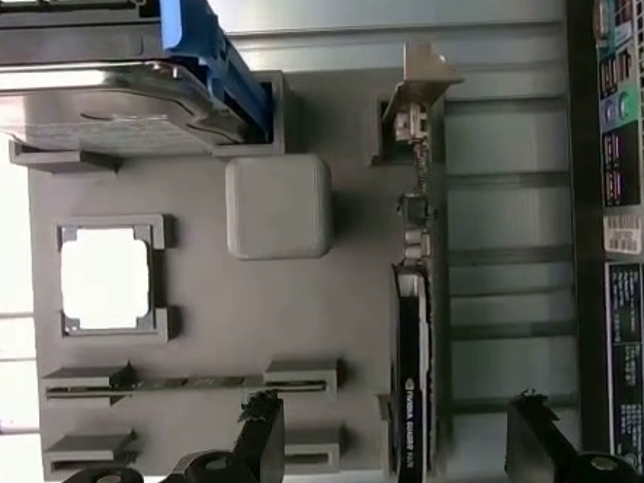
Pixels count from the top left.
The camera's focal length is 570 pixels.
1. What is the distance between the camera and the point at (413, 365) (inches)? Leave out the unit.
8.8
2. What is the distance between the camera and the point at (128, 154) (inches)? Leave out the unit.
11.4
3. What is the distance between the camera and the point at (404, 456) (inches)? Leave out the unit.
9.0
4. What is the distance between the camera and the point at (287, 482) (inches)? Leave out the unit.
12.2
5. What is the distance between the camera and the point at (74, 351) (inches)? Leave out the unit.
12.0
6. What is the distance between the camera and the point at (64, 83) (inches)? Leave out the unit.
6.2
